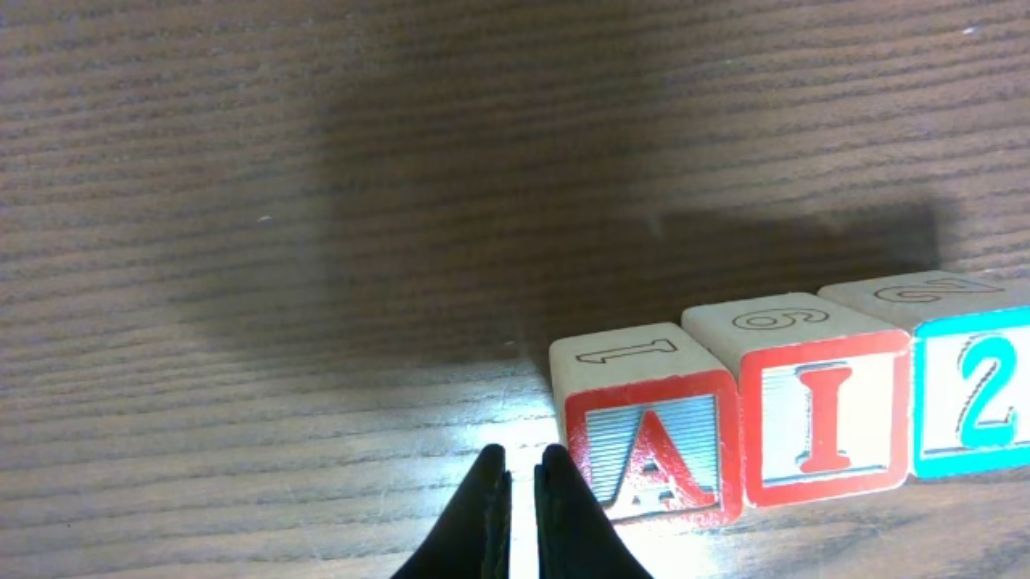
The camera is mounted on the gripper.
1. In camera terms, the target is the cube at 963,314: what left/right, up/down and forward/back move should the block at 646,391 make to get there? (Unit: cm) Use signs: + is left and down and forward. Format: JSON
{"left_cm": -5.5, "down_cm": -1.3, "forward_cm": 0.0}
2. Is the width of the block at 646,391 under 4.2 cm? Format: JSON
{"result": true}
